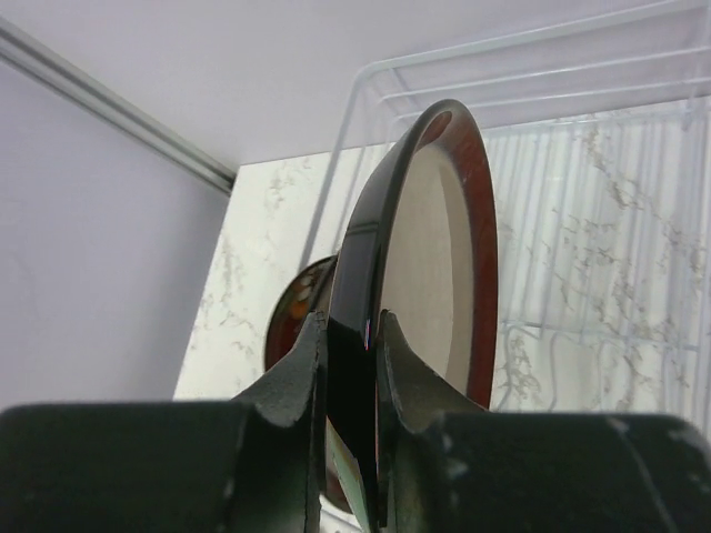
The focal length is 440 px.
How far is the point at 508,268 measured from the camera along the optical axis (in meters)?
0.402

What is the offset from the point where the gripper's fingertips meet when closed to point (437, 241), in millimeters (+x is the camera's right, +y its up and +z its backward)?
(40, 32, -74)

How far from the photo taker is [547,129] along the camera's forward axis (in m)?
0.426

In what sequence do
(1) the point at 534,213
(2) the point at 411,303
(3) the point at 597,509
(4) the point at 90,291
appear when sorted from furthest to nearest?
1. (4) the point at 90,291
2. (1) the point at 534,213
3. (2) the point at 411,303
4. (3) the point at 597,509

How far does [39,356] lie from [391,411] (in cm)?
57.1

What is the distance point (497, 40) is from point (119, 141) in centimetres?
47.6

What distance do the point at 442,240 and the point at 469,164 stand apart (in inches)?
1.67

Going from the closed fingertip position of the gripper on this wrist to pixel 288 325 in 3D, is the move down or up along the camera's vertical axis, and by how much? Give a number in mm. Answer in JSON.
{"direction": "down", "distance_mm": 26}

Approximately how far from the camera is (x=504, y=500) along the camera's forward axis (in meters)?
0.030

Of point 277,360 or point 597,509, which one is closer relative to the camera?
point 597,509

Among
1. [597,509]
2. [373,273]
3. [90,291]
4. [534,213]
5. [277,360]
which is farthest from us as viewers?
[90,291]

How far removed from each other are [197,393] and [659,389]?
0.498 metres

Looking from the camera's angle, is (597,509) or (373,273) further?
(373,273)

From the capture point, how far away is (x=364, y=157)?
0.538 meters

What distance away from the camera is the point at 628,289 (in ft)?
1.134

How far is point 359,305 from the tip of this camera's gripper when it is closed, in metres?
0.033

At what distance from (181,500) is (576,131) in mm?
460

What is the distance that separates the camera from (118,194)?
564mm

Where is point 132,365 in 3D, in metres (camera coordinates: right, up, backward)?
(-0.311, -0.133, -0.586)

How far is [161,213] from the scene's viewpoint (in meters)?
0.618

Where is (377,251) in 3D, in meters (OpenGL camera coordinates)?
(0.004, 0.004, -0.118)

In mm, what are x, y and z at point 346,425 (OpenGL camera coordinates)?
(-4, -42, -116)

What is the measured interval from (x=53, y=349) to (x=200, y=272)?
22.2cm

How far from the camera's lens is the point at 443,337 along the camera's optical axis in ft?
0.772

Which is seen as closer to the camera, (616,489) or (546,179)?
(616,489)

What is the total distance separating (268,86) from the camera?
0.462m

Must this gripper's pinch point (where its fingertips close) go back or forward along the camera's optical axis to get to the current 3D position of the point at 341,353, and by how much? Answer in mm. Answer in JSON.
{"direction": "back", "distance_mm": 29}
